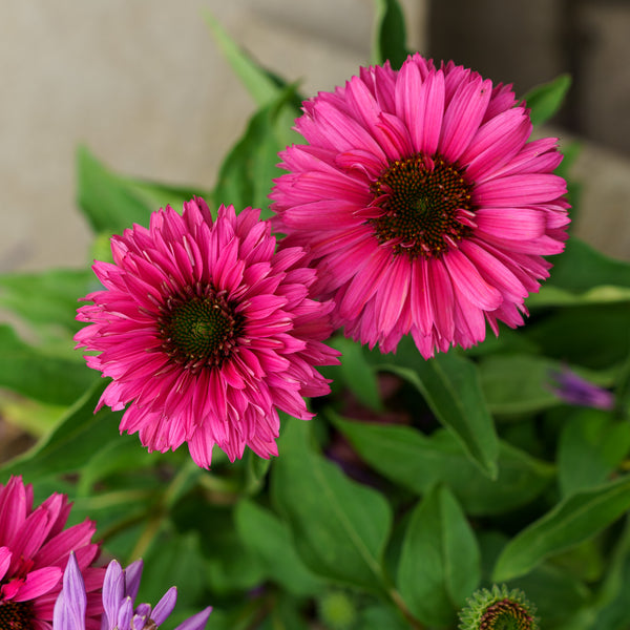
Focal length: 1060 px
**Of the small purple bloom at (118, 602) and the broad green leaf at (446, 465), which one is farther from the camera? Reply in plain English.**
Of the two, the broad green leaf at (446, 465) and the small purple bloom at (118, 602), the farther is the broad green leaf.

